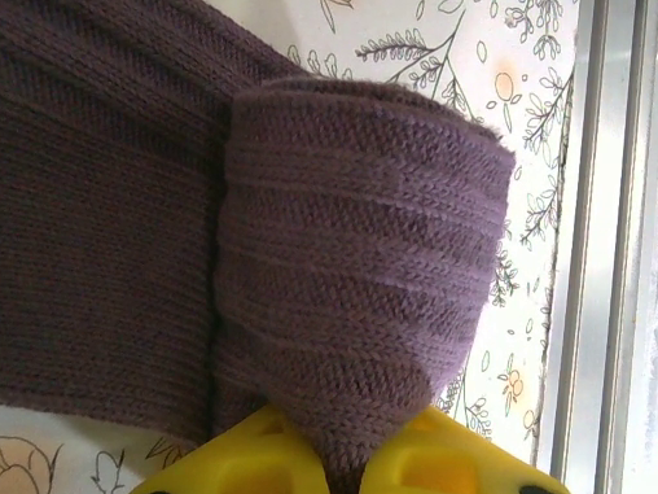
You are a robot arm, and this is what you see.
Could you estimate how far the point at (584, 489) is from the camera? The camera is 18.4 cm from the point at (584, 489).
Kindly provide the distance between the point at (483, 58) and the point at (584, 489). I get 15.8 cm.
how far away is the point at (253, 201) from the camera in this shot Estimated at 7.4 cm.
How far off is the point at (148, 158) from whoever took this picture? I'd estimate 8.6 cm.
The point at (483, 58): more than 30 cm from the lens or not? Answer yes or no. No
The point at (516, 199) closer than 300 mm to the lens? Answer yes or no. Yes
